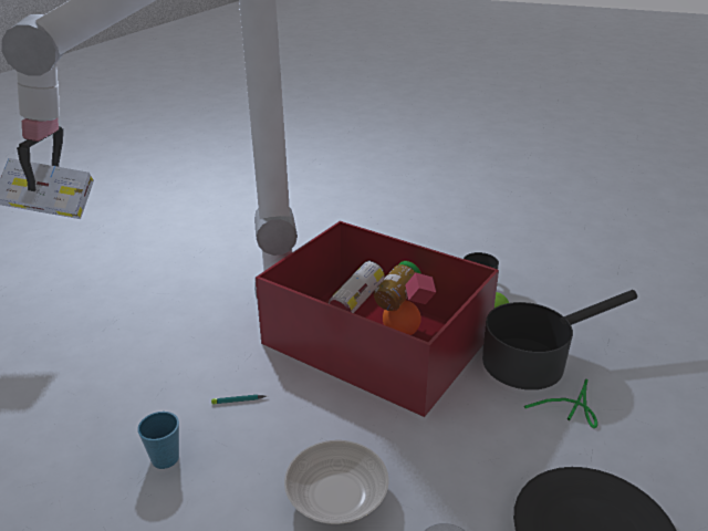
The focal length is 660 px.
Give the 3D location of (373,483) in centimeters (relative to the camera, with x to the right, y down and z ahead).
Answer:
(3.2, 35.8, 107.6)

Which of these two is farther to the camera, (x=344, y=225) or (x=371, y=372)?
(x=344, y=225)

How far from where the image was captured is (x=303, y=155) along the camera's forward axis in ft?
7.703

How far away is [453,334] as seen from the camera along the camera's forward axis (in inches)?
48.22

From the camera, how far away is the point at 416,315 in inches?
54.84

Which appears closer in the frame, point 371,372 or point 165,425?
point 165,425

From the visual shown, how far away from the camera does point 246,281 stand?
1.631 metres

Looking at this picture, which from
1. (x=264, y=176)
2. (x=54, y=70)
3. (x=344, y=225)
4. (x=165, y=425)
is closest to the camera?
(x=165, y=425)

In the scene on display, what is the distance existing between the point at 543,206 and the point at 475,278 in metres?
0.713

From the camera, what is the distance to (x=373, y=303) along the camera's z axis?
1.542m

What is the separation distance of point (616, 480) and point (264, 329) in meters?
0.726

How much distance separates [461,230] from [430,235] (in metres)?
0.094

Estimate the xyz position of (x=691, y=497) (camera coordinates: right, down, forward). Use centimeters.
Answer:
(55.0, 37.7, 106.9)

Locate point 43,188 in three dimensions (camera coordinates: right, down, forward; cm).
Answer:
(-63.2, -15.7, 133.8)

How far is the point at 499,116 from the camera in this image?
2.709 metres

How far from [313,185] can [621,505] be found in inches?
54.06

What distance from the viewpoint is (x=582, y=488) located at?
1074 mm

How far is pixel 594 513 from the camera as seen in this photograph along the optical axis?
1037mm

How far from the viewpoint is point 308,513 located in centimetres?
101.8

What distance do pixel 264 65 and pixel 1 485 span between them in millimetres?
877

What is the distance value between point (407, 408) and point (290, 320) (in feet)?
0.959

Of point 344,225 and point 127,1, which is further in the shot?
point 344,225

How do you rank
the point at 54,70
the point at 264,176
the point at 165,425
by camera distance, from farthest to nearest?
the point at 264,176
the point at 54,70
the point at 165,425
